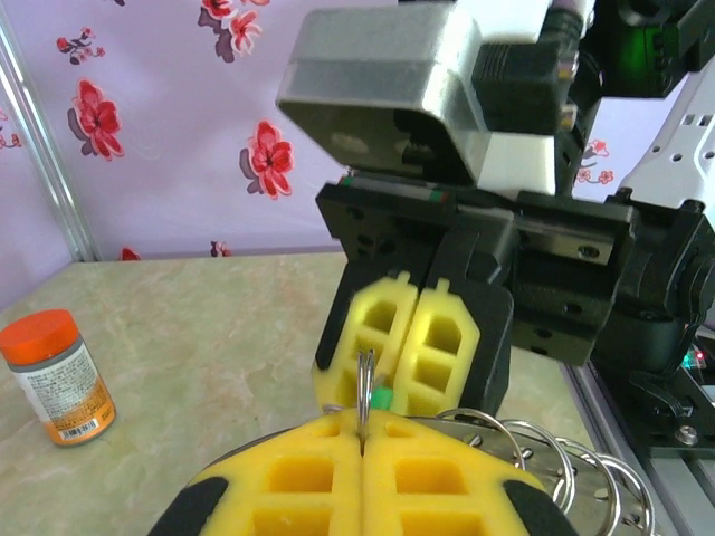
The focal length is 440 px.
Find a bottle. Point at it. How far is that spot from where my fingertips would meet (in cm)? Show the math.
Where the fingertips would meet: at (362, 404), depth ~ 9.5 cm
Bottle: at (43, 348), depth ~ 33.1 cm
Ahead = object depth - fingertip depth = 33.1 - 9.5 = 23.6 cm
Right of the fingertips ~ -24.1 cm
Down from the fingertips ~ 3.2 cm
Distance = sqrt(ahead**2 + right**2 + down**2) = sqrt(23.6**2 + (-24.1)**2 + 3.2**2) = 33.9 cm
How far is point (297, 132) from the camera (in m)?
0.656
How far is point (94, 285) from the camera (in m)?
0.655
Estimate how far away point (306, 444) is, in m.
0.074
